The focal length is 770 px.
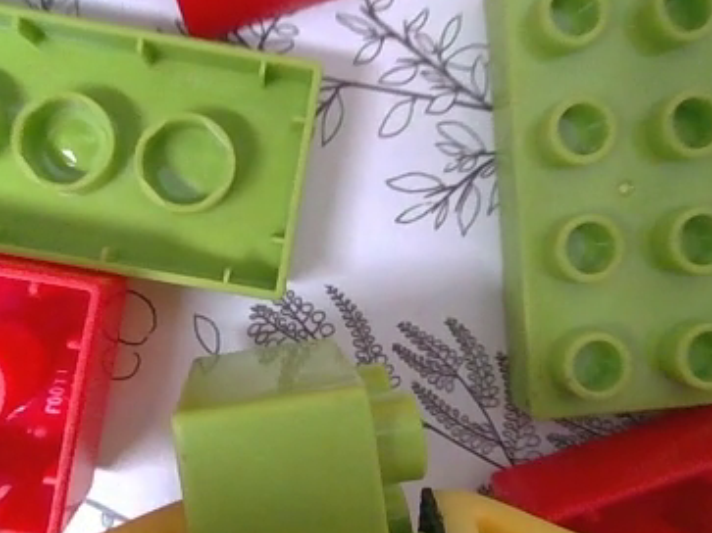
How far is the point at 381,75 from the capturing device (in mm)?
114

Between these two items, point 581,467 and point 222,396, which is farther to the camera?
point 581,467

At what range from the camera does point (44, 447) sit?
3.92 inches

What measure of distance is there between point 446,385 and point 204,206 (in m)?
0.045

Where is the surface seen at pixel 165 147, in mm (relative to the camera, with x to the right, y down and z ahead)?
(-26, -16, 103)

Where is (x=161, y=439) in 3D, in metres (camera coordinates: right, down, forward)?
(-0.029, 0.025, 0.112)

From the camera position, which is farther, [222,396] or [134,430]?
[134,430]

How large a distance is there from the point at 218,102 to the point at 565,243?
52mm

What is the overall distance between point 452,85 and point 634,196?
0.101 feet

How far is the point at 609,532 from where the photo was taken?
0.330 feet

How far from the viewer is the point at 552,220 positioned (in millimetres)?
109

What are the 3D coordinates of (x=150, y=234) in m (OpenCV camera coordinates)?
(-0.028, -0.004, 0.102)

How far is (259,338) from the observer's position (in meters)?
0.113

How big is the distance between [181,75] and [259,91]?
11mm

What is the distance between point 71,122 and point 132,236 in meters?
0.017

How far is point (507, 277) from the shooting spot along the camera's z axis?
11.6 cm

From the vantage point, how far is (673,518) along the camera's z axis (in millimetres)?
103

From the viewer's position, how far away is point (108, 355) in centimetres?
10.2

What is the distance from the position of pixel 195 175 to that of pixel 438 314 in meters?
0.042

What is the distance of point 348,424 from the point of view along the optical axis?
0.243 feet
